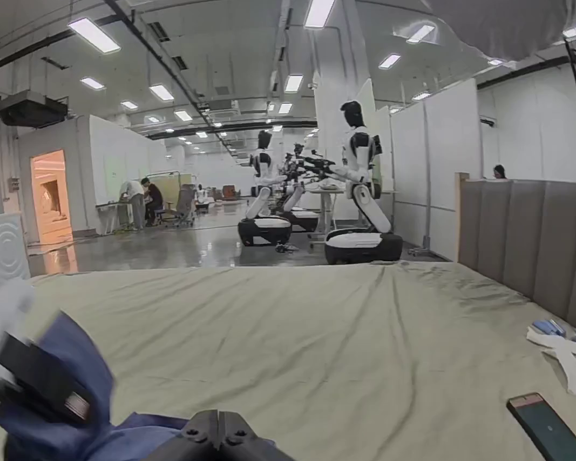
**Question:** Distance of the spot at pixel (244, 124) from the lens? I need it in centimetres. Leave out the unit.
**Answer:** 832.7

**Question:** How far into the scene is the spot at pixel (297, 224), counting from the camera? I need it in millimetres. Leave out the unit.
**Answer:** 5254

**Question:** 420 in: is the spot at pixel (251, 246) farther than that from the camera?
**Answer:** No.

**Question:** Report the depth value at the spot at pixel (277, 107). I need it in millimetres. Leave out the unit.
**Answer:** 8425

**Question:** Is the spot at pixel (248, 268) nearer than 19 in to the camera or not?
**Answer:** No.

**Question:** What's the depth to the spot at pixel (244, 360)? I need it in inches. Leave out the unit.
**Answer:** 19.5

